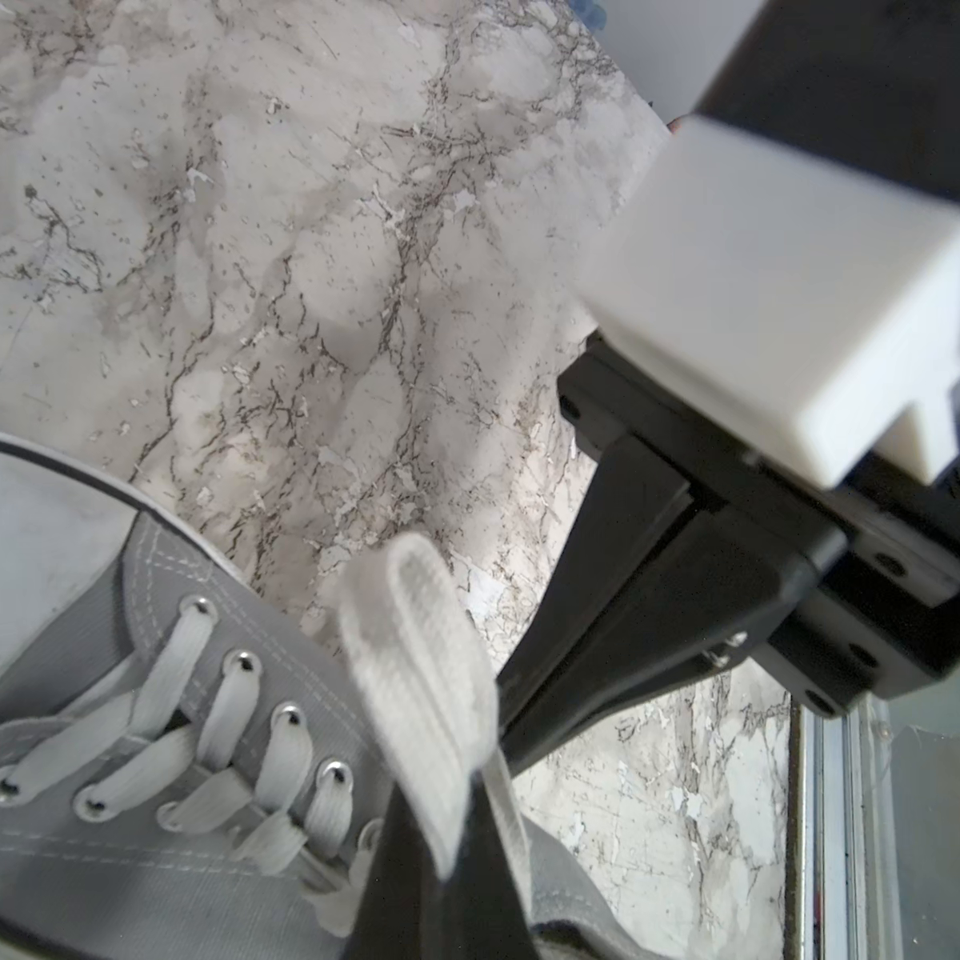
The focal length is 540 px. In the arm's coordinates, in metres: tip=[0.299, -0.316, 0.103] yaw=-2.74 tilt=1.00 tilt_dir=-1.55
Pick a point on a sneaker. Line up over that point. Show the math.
Sneaker: pixel (49, 738)
Going straight down, the gripper lands at: (350, 785)
Error right in the image ≈ -0.061 m
Error up in the image ≈ 0.009 m
Image right, in the arm's axes = (cos(yaw), sin(yaw)) = (cos(-2.74), sin(-2.74)) = (-0.920, -0.391)
Image up, in the arm's axes = (-sin(yaw), cos(yaw)) = (0.391, -0.920)
Move = error right · image right + error up · image up = -0.061 · (-0.920, -0.391) + 0.009 · (0.391, -0.920) = (0.060, 0.016) m
Goal = tip + move = (0.299, -0.316) + (0.060, 0.016) = (0.359, -0.300) m
Length of the move = √(0.060² + 0.016²) = 0.062 m
Lined up to begin with (within 0.02 m)? 0.062 ≥ 0.02, so no
